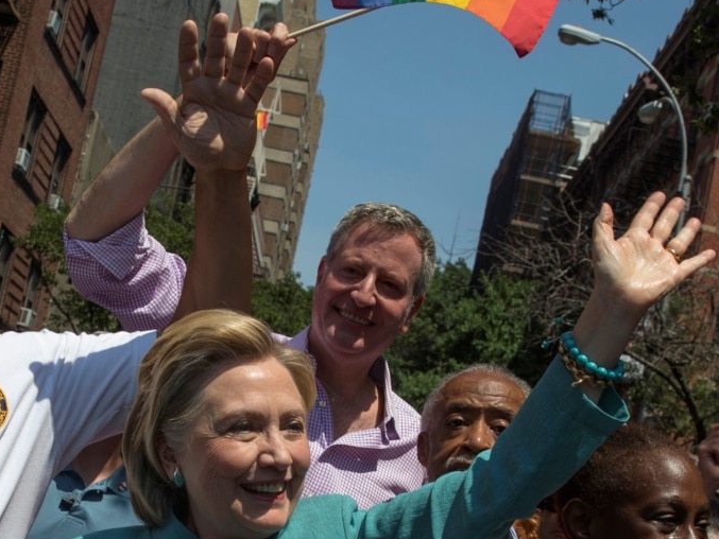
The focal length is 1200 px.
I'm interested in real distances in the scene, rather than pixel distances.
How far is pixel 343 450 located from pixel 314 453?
0.33 ft

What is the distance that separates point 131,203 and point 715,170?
26.5m

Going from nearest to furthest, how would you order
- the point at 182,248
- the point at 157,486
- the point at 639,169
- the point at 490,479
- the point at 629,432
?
the point at 490,479 → the point at 157,486 → the point at 629,432 → the point at 182,248 → the point at 639,169

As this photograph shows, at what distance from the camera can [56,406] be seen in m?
3.05

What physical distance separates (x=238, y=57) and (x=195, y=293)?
67 cm

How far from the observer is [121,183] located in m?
3.30

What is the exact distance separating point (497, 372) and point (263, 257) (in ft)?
218

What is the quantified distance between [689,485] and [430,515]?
3.68ft

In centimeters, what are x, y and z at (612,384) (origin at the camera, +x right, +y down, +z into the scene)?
(50, 23, 239)

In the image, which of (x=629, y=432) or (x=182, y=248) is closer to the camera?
(x=629, y=432)

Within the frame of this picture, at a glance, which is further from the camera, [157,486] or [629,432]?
[629,432]

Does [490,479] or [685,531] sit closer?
[490,479]

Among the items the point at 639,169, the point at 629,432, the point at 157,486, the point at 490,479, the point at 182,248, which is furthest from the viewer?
the point at 639,169

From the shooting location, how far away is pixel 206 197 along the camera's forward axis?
3287mm

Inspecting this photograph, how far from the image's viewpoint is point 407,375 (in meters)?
27.3

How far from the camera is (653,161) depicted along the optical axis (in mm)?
31032

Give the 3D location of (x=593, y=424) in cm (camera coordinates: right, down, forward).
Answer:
(45, 30, 236)

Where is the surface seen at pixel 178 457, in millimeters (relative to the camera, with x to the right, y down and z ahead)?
(-427, 445, 2835)

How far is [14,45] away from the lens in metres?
21.8

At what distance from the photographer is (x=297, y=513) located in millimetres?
2760

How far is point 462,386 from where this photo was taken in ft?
12.4

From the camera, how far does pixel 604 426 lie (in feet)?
7.78

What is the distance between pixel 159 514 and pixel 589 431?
107cm
